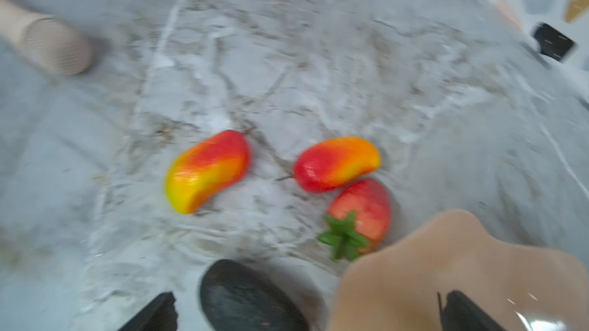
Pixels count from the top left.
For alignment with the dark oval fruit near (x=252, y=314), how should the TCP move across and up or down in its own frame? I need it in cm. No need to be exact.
4 centimetres left and 10 centimetres down
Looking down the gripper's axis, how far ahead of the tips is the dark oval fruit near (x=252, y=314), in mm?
65 millimetres
